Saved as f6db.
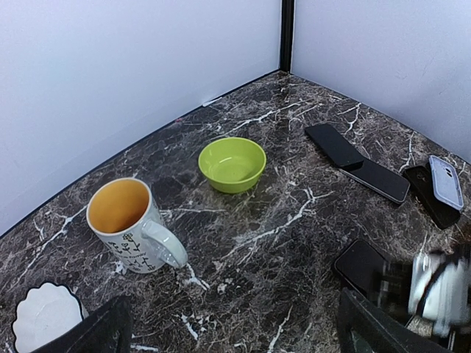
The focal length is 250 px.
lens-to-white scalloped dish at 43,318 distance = 27.0 centimetres
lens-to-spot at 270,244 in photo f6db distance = 36.6 centimetres
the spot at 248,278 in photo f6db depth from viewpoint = 33.2 centimetres
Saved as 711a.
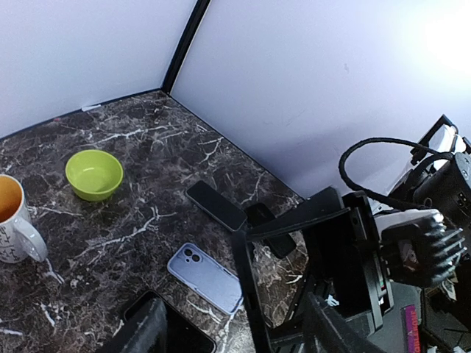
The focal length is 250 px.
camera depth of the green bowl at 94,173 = 46.6 centimetres
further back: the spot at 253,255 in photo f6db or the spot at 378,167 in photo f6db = The spot at 378,167 in photo f6db
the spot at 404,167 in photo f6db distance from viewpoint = 45.5 centimetres
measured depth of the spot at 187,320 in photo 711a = 36.0 centimetres
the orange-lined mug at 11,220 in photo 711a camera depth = 23.3 centimetres
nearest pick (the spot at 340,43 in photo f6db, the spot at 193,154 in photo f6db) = The spot at 193,154 in photo f6db
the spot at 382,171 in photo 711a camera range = 65.3 centimetres
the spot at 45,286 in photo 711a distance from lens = 29.3 centimetres
